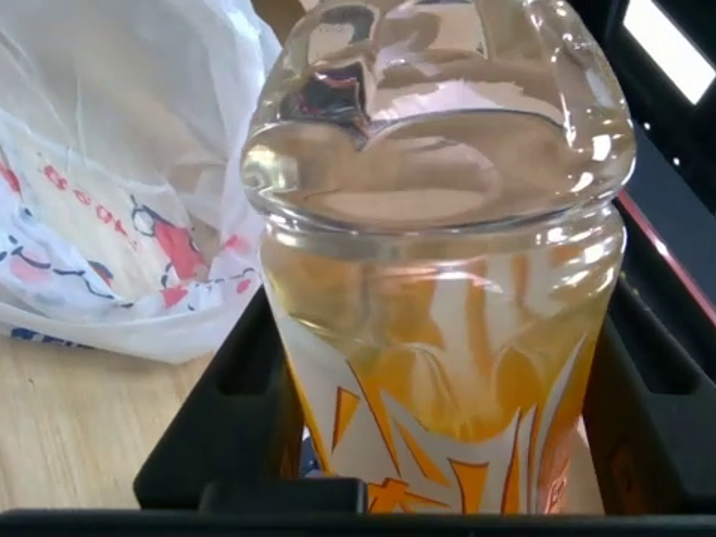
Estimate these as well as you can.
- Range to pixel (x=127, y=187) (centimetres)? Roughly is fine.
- Approximately 33 cm
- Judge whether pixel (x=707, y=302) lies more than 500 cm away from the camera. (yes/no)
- No
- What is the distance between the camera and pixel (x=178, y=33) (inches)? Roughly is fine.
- Approximately 13 in
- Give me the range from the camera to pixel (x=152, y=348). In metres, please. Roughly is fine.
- Approximately 0.23 m
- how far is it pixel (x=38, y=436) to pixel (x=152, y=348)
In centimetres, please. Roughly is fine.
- Approximately 6 cm
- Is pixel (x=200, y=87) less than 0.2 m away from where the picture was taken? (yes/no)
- No
